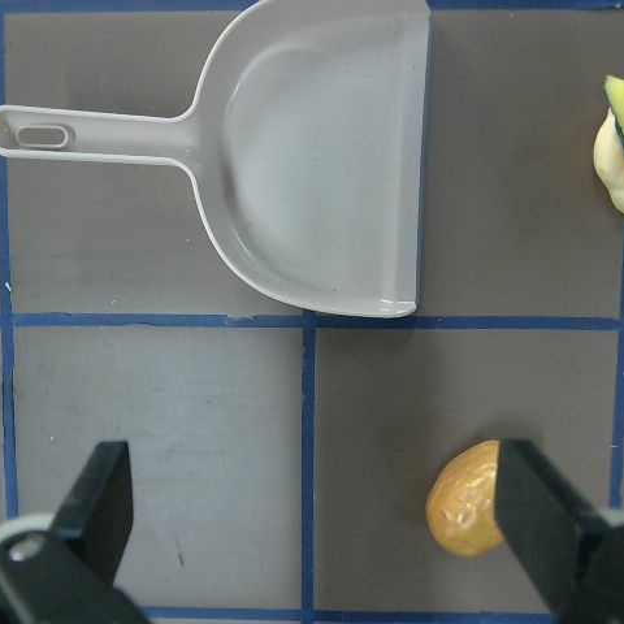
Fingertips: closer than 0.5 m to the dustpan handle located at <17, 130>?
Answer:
Yes
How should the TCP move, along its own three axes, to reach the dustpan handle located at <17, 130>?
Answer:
Left by 0.176 m, then up by 0.103 m, then forward by 0.247 m
